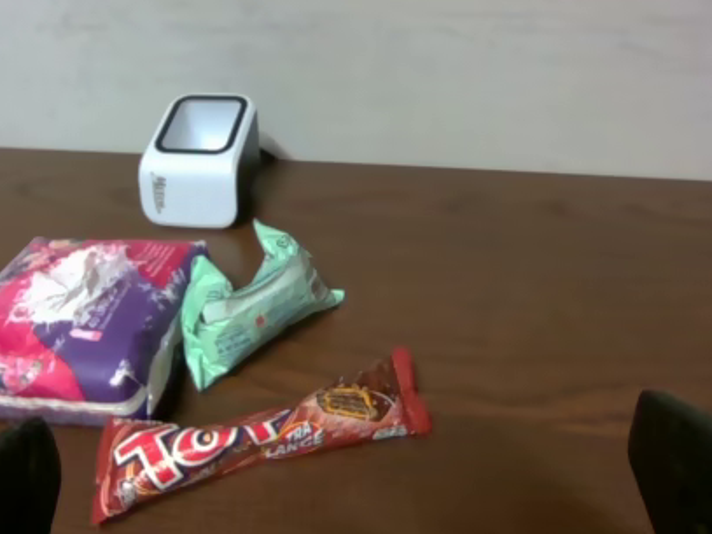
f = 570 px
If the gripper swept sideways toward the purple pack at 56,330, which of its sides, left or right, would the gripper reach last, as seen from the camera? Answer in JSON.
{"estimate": "left"}
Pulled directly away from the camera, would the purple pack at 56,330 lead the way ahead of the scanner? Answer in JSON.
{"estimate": "no"}
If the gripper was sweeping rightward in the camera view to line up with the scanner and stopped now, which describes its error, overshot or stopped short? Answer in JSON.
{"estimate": "overshot"}
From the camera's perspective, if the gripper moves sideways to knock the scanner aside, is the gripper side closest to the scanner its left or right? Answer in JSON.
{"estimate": "left"}
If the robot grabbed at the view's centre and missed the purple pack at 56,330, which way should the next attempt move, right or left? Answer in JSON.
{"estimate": "left"}
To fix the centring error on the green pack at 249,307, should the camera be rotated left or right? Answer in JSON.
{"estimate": "left"}
